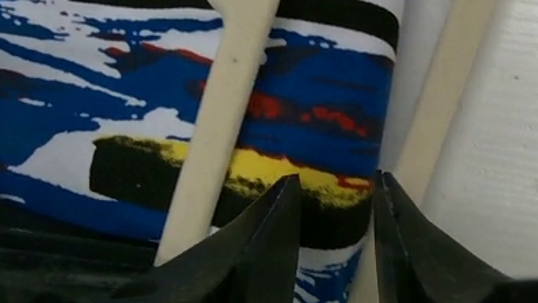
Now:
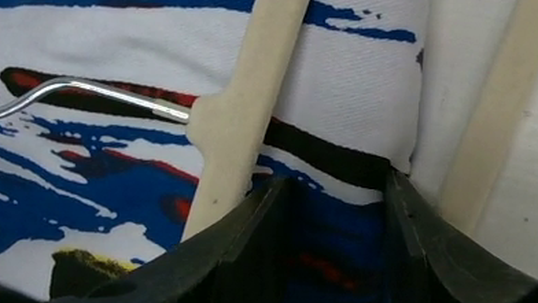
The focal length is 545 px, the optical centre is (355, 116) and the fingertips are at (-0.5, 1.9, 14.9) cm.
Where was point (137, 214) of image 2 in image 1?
[167, 99]
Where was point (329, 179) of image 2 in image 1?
[341, 32]
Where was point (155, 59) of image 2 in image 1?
out of view
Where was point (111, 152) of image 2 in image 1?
[146, 45]
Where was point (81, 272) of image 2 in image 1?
[121, 152]
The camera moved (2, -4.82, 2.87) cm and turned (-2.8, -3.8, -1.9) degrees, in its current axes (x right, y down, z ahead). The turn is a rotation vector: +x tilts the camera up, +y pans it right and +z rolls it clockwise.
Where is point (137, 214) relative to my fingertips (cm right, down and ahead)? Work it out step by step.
In image 1: (167, 99)
Lens distortion: small
Corrected for the turn = (167, 99) rotated by (2.8, 3.8, 1.9) degrees = (207, 67)
Shift in y = 67 - 214 = -147 px
Pixels from centre = 67 - 116 = -49 px
Depth = (focal length · move down - pixels from centre · move ahead) / shift = (545 · (-4.82) - (-49) · 2.87) / (-147) = (-2626.9 - (-140.63)) / (-147) = -2486.27 / (-147) = 16.9 cm
Right of the camera = (x - centre x) · depth / focal length = (137 - 355) · 16.9 / 545 = -6.8 cm
Down from the camera = (y - centre y) · depth / focal length = (214 - 116) · 16.9 / 545 = 3.0 cm
From the fingertips = (right, down, depth) - fingertips = (-6.8, 3.0, 16.9) - (-0.5, 1.9, 14.9) = (-6.3, 1.1, 2.0) cm
Between the fingers? no
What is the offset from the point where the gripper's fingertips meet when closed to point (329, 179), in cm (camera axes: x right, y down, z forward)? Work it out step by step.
In image 1: (341, 32)
Lens distortion: small
Corrected for the turn = (341, 32) rotated by (2.8, 3.8, 1.9) degrees = (380, 5)
Shift in y = 5 - 179 = -174 px
Pixels from centre = 5 - 116 = -111 px
Depth = (focal length · move down - pixels from centre · move ahead) / shift = (545 · (-4.82) - (-111) · 2.87) / (-174) = (-2626.9 - (-318.57)) / (-174) = -2308.33 / (-174) = 13.3 cm
Right of the camera = (x - centre x) · depth / focal length = (329 - 355) · 13.3 / 545 = -0.6 cm
Down from the camera = (y - centre y) · depth / focal length = (179 - 116) · 13.3 / 545 = 1.5 cm
From the fingertips = (right, down, depth) - fingertips = (-0.6, 1.5, 13.3) - (-0.5, 1.9, 14.9) = (-0.1, -0.4, -1.6) cm
Between the fingers? maybe
